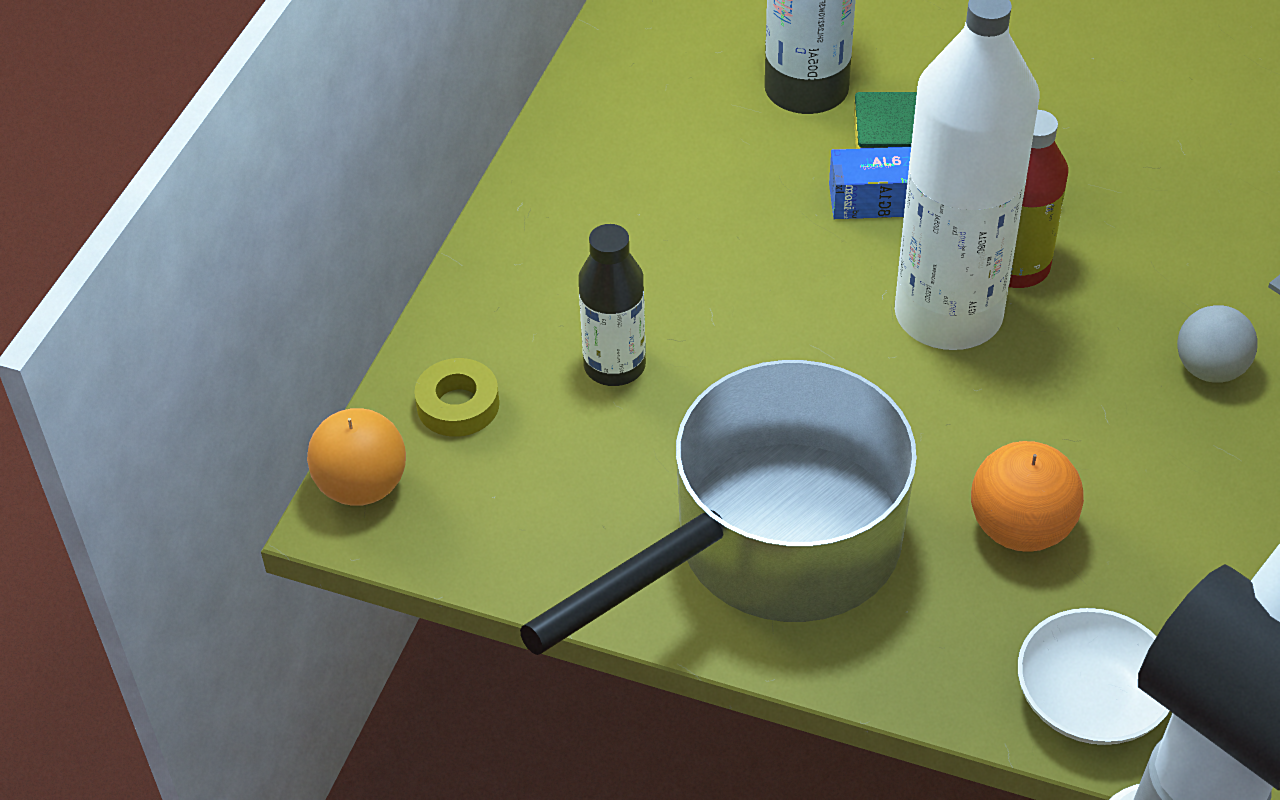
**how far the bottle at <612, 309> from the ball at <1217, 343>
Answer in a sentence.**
The vector from the bottle at <612, 309> to the ball at <1217, 343> has a length of 46 centimetres.

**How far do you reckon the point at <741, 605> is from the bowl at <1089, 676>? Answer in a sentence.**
The 3D distance between the point at <741, 605> and the bowl at <1089, 676> comes to 25 centimetres.

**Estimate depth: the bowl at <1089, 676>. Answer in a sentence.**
The estimated depth of the bowl at <1089, 676> from the camera is 146 centimetres.

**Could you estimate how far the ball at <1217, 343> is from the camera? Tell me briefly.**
The depth of the ball at <1217, 343> is 160 centimetres.

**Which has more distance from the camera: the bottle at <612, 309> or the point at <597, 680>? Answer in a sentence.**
Of the point at <597, 680> and the bottle at <612, 309>, the camera is farther from the point at <597, 680>.

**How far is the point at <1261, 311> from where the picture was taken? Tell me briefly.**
The depth of the point at <1261, 311> is 169 centimetres.

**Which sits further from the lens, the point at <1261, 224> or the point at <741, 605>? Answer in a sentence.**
Of the point at <741, 605> and the point at <1261, 224>, the one with the larger depth is the point at <1261, 224>.

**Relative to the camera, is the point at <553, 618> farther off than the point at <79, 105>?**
no

